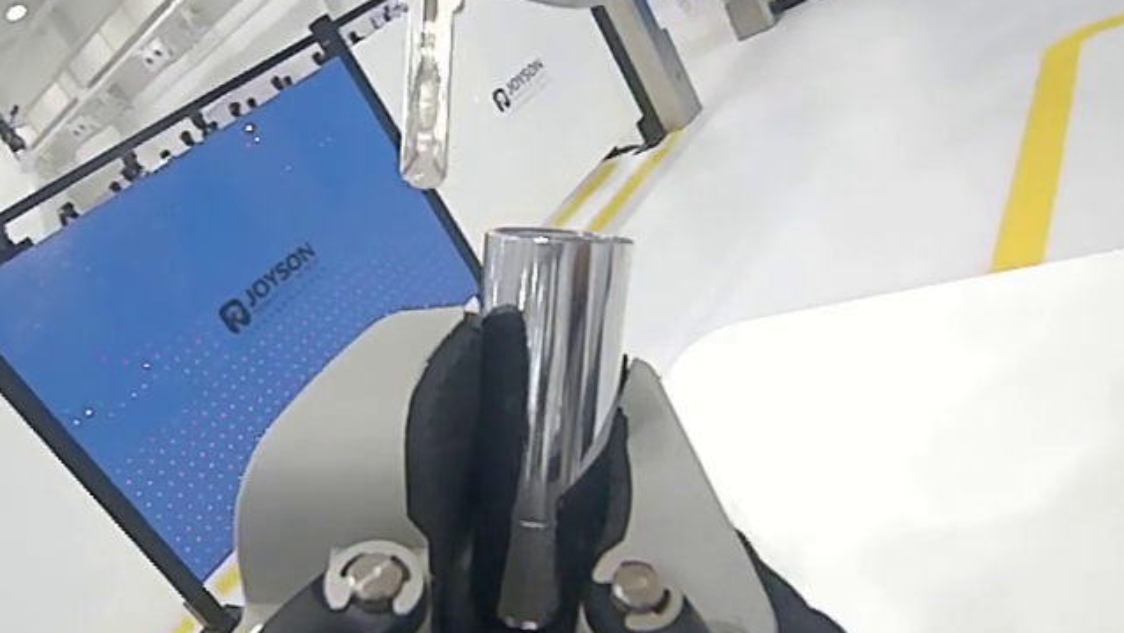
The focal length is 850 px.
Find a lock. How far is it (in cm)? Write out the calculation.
Position in the image: (557, 379)
Edge pixels: (528, 632), (559, 229)
Span in the image = √((559 − 528)² + (632 − 229)²) = 404 px
Physical span ≈ 5.0 cm
Distance = focal length × physical span / span in the image = 850 × 5.0 / 404 = 10.5 cm
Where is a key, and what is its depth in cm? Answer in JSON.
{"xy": [432, 78], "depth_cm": 13.0}
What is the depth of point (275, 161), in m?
2.584
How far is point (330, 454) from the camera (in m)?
0.096
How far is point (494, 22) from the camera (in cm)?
323.4
